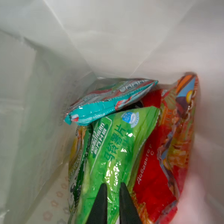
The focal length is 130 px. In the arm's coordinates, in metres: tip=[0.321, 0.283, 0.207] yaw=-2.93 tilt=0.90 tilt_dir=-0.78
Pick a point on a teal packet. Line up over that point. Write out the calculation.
Teal packet: at (103, 104)
Spot straight below the gripper: (120, 185)
Gap right in the image ≈ -0.027 m
Gap up in the image ≈ 0.076 m
Image right, in the arm's axes = (cos(yaw), sin(yaw)) = (cos(-2.93), sin(-2.93)) = (-0.978, -0.210)
Image up, in the arm's axes = (-sin(yaw), cos(yaw)) = (0.210, -0.978)
Move = gap right × image right + gap up × image up = -0.027 × (-0.978, -0.210) + 0.076 × (0.210, -0.978) = (0.042, -0.069) m
Target = tip + move = (0.321, 0.283) + (0.042, -0.069) = (0.363, 0.214) m
Length of the move = √(0.042² + (-0.069)²) = 0.081 m
Lined up already (within 0.02 m)? 0.081 ≥ 0.02, so no
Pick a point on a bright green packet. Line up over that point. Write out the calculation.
Bright green packet: at (115, 147)
Spot straight below the gripper: (120, 185)
Gap right in the image ≈ -0.002 m
Gap up in the image ≈ 0.029 m
Image right, in the arm's axes = (cos(yaw), sin(yaw)) = (cos(-2.93), sin(-2.93)) = (-0.978, -0.210)
Image up, in the arm's axes = (-sin(yaw), cos(yaw)) = (0.210, -0.978)
Move = gap right × image right + gap up × image up = -0.002 × (-0.978, -0.210) + 0.029 × (0.210, -0.978) = (0.008, -0.028) m
Target = tip + move = (0.321, 0.283) + (0.008, -0.028) = (0.329, 0.255) m
Length of the move = √(0.008² + (-0.028)²) = 0.029 m
Lined up already (within 0.02 m)? 0.029 ≥ 0.02, so no
